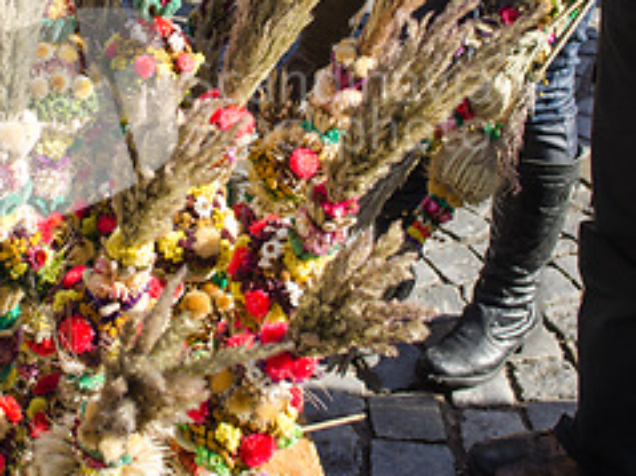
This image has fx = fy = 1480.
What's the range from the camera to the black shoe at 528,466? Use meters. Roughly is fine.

2.2 m

